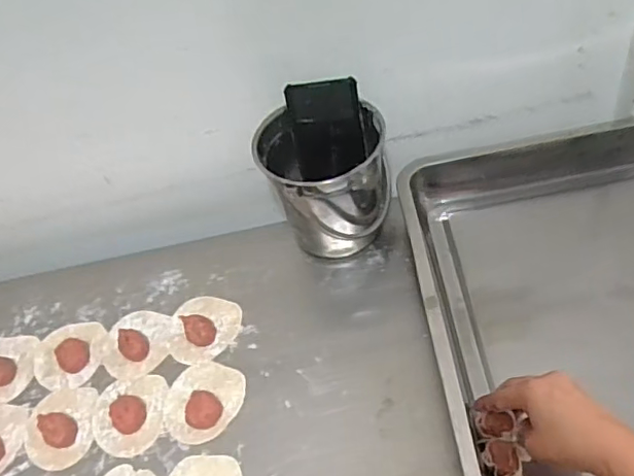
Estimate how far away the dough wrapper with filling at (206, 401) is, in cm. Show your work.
Edges: (205, 361), (205, 442)
True size ≈ 8.1 cm
Size in pixels = 442 − 361 = 81 px
Focal length ≈ 600 px
Distance from the camera = focal length × true size ÷ size in pixels = 600 × 8.1 ÷ 81 = 60.0 cm
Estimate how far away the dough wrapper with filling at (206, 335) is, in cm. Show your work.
Edges: (171, 329), (241, 329)
True size ≈ 7.6 cm
Size in pixels = 241 − 171 = 70 px
Distance from the camera = focal length × true size ÷ size in pixels = 600 × 7.6 ÷ 70 = 65.1 cm
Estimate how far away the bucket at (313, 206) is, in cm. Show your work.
Edges: (361, 100), (360, 251)
True size ≈ 16.8 cm
Size in pixels = √((361 − 360)² + (251 − 100)²) = 151 px
Distance from the camera = focal length × true size ÷ size in pixels = 600 × 16.8 ÷ 151 = 66.8 cm
